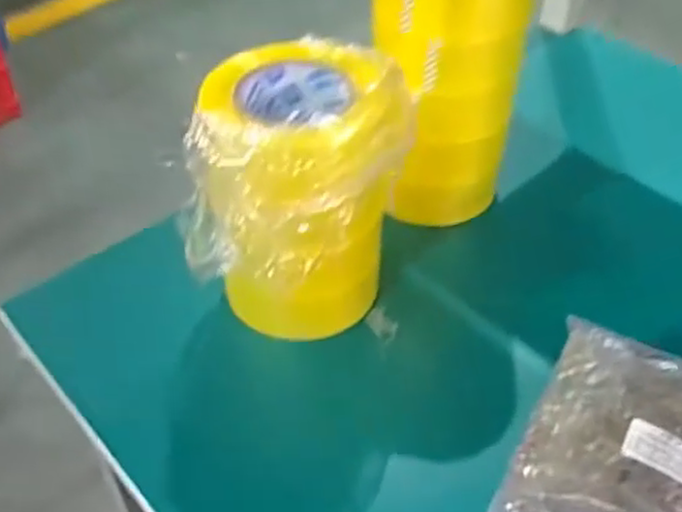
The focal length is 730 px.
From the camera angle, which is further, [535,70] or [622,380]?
[535,70]

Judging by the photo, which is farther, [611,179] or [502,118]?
[611,179]

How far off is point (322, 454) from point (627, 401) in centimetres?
22.2

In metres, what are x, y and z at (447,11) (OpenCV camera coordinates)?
(0.084, -0.193, 0.577)

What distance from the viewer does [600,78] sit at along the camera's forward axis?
0.919m

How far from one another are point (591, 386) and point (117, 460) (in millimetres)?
344

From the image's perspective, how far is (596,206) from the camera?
71.5 centimetres

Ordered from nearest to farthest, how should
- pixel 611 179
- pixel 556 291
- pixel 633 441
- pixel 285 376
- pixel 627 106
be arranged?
pixel 633 441
pixel 285 376
pixel 556 291
pixel 611 179
pixel 627 106

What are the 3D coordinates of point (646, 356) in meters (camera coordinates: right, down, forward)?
(0.229, 0.075, 0.549)

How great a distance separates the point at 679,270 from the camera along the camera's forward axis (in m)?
0.642

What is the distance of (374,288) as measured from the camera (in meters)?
0.628

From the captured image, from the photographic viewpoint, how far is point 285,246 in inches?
19.71

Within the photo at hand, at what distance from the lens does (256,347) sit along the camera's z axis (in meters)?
0.595

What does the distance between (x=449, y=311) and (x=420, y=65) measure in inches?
8.16

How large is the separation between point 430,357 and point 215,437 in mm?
183

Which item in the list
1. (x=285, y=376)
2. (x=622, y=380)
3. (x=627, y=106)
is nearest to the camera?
(x=622, y=380)

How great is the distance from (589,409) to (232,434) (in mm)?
257

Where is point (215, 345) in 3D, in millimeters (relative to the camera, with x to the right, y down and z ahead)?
(-101, 72, 586)

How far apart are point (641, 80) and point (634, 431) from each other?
0.587 m

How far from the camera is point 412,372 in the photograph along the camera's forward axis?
1.928 ft

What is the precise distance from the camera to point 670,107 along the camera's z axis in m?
0.900

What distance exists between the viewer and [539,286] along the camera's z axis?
0.660m

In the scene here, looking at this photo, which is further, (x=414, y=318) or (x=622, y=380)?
(x=414, y=318)
